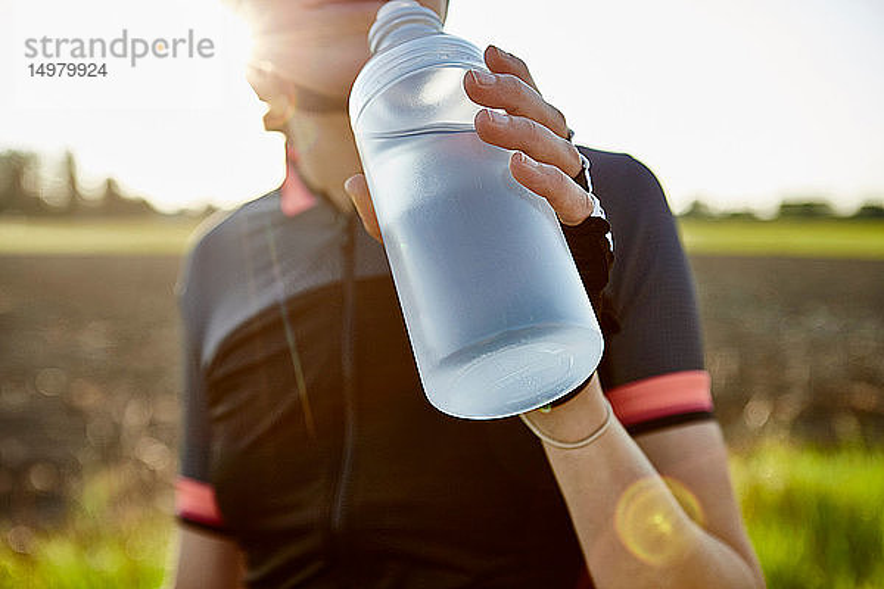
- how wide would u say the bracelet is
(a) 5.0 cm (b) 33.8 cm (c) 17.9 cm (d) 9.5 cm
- a
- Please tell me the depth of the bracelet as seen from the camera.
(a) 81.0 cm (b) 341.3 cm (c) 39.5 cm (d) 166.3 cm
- a
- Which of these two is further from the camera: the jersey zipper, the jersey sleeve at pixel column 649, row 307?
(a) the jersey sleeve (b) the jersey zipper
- b
